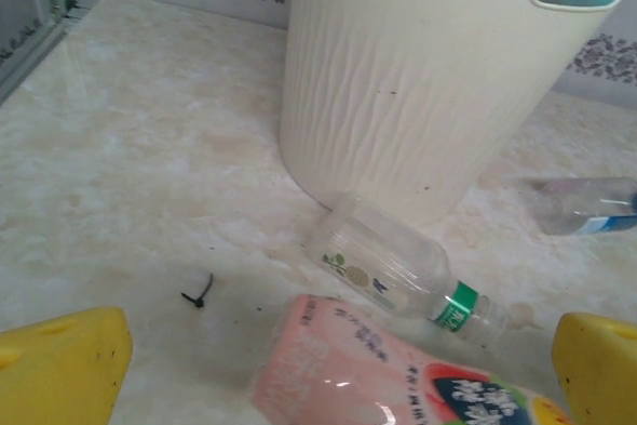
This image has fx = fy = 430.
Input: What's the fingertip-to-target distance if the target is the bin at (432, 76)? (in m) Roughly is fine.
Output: Roughly 0.22 m.
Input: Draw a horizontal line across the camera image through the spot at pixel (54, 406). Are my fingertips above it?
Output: Yes.
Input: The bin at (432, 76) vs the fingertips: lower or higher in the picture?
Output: Higher.
